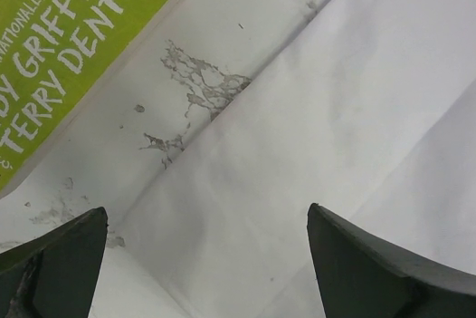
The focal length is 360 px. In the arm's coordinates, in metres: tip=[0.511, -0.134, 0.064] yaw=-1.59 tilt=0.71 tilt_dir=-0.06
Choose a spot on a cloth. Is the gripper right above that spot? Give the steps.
Cloth: pixel (356, 125)
Going straight down, the gripper lands at: (203, 190)
Offset right in the image ≈ 0.084 m
Offset up in the image ≈ 0.036 m
Image right, in the arm's axes = (cos(yaw), sin(yaw)) = (cos(-1.59), sin(-1.59)) = (-0.019, -1.000)
Image up, in the arm's axes = (-sin(yaw), cos(yaw)) = (1.000, -0.019)
Move = offset right × image right + offset up × image up = 0.084 × (-0.019, -1.000) + 0.036 × (1.000, -0.019) = (0.034, -0.085) m
Target = tip + move = (0.511, -0.134) + (0.034, -0.085) = (0.545, -0.219) m
Length of the move = √(0.034² + (-0.085)²) = 0.092 m
Lined up (within 0.02 m)? 0.092 ≥ 0.02, so no
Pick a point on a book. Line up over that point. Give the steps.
Book: pixel (20, 32)
Going straight down, the gripper lands at: (203, 190)
Offset right in the image ≈ -0.067 m
Offset up in the image ≈ 0.072 m
Image right, in the arm's axes = (cos(yaw), sin(yaw)) = (cos(-1.59), sin(-1.59)) = (-0.019, -1.000)
Image up, in the arm's axes = (-sin(yaw), cos(yaw)) = (1.000, -0.019)
Move = offset right × image right + offset up × image up = -0.067 × (-0.019, -1.000) + 0.072 × (1.000, -0.019) = (0.073, 0.066) m
Target = tip + move = (0.511, -0.134) + (0.073, 0.066) = (0.584, -0.068) m
Length of the move = √(0.073² + 0.066²) = 0.098 m
Already lined up (within 0.02 m)? 0.098 ≥ 0.02, so no
